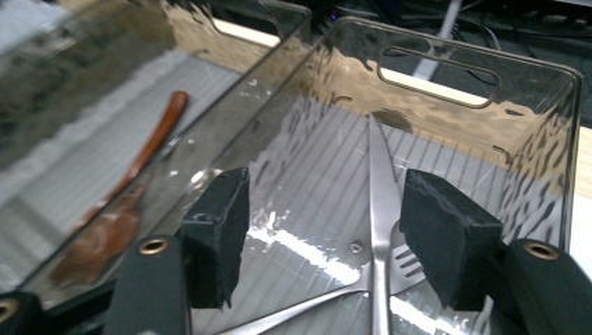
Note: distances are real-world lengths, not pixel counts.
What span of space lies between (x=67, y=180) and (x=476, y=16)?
175.4 cm

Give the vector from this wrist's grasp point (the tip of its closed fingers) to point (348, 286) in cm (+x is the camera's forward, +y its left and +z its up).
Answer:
(7.1, -2.3, -6.6)

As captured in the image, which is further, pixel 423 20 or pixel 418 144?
pixel 423 20

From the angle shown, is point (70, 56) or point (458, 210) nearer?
point (458, 210)

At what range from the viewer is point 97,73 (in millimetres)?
269

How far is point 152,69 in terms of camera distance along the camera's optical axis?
309 mm

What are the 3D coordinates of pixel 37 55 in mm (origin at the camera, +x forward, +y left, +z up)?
(239, 205, 89)

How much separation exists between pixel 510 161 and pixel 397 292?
0.448 ft

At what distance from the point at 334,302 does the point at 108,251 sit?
12.6 cm

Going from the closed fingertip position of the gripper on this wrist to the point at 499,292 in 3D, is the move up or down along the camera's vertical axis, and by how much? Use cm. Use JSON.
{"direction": "down", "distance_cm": 2.1}

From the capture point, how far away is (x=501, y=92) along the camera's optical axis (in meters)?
0.203

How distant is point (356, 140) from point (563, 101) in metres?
0.131

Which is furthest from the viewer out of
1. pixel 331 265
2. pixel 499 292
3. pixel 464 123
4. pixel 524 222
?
pixel 464 123

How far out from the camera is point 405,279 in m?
0.183

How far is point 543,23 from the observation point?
1383 millimetres

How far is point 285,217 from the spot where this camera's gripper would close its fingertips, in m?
0.106

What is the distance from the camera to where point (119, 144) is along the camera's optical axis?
0.265 m

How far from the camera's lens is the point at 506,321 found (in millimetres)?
64

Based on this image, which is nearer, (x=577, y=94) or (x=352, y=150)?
(x=577, y=94)

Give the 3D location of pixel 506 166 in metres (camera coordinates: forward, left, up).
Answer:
(0.227, -0.158, 0.001)

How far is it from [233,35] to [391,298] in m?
0.269

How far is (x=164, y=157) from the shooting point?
0.158m

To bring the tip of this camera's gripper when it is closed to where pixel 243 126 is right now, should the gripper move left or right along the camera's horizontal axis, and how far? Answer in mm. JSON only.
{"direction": "left", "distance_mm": 37}

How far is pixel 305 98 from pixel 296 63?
36 millimetres

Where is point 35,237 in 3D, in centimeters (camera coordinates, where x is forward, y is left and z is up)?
(21.8, 18.8, -5.1)

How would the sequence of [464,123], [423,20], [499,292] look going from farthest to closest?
[423,20], [464,123], [499,292]

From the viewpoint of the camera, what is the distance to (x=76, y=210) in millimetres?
229
